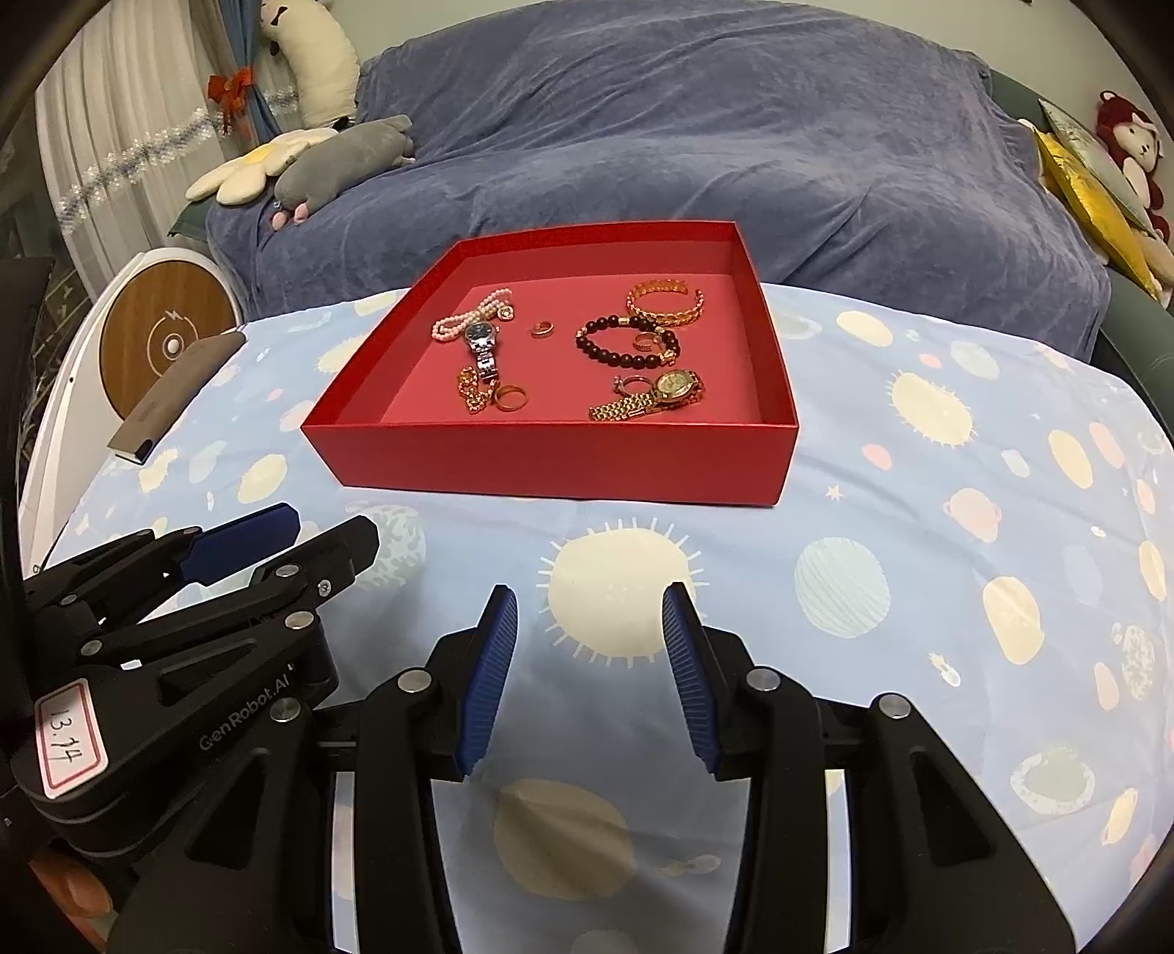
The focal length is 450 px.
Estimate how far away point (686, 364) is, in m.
0.268
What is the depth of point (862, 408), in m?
0.232
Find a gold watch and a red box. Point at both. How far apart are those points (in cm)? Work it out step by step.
Gold watch: at (679, 389), depth ~ 23.5 cm
Red box: at (393, 425), depth ~ 19.1 cm
Difference across the image ~ 13.9 cm
Depth difference = 23.5 - 19.1 = 4.4 cm
Distance = sqrt(difference across the image**2 + depth difference**2) = sqrt(13.9**2 + 4.4**2) = 14.6 cm
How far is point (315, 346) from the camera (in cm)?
36.6
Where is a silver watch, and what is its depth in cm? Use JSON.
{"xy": [478, 336], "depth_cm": 29.3}
